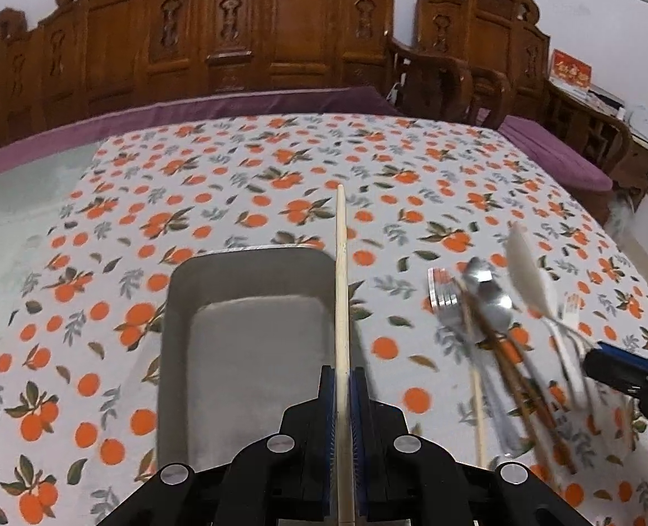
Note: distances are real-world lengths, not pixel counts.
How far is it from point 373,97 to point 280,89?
1.092ft

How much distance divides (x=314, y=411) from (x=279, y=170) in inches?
15.88

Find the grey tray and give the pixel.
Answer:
(188, 337)

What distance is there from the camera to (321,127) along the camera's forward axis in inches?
22.66

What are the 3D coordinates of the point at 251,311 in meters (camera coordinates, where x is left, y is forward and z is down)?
(0.059, 0.270, 0.039)

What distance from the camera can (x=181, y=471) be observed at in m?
0.060

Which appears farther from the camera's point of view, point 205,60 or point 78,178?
point 205,60

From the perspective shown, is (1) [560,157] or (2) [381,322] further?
(1) [560,157]

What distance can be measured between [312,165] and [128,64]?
3.438 ft

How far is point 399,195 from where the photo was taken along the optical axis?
42.5 cm

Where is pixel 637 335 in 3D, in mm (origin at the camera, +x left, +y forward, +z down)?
(-382, 281, 80)

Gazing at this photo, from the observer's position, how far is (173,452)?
0.159 meters

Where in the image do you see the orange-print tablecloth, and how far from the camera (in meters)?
[233, 175], 0.435 meters

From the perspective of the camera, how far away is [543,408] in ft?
0.723

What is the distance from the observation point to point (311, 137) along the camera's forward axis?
54.0cm

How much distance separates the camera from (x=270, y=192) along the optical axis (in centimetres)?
40.8

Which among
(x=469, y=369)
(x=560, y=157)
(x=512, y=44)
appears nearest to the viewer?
(x=469, y=369)

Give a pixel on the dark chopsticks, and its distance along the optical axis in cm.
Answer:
(522, 381), 23.9 cm

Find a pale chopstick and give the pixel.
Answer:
(341, 275)

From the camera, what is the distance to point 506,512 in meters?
0.046

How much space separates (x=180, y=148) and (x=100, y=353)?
1.213ft
